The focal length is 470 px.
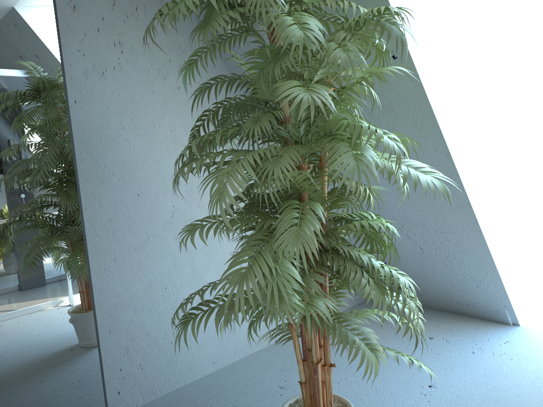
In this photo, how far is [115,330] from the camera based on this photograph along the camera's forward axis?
2.31m

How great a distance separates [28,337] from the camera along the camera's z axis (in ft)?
6.75

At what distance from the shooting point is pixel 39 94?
2.06m

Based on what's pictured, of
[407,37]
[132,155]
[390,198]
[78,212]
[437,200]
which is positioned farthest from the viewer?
[390,198]

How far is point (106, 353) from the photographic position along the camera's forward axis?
2283 mm

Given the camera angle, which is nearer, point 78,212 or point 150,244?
point 78,212

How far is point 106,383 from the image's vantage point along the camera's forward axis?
2287 mm

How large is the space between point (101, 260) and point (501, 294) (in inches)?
91.7

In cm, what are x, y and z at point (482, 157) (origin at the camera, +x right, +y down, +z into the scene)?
(114, -25, 255)

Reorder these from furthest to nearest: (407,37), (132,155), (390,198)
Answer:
(390,198), (132,155), (407,37)

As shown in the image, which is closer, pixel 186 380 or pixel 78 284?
pixel 78 284

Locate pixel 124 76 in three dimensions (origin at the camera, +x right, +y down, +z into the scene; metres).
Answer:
(-0.72, -0.63, 2.31)

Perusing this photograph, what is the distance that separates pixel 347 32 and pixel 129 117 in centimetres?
134

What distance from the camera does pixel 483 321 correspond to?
10.3ft

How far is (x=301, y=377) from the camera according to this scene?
1.73m

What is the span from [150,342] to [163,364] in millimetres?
153

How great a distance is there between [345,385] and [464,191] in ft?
3.87

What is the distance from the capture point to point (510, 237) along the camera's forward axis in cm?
286

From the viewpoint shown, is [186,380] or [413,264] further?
[413,264]

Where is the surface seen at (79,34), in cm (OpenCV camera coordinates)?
(-88, -78, 216)

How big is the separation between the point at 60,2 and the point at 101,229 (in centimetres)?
104

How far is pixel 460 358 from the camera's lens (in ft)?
8.67

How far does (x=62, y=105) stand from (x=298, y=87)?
4.46 ft
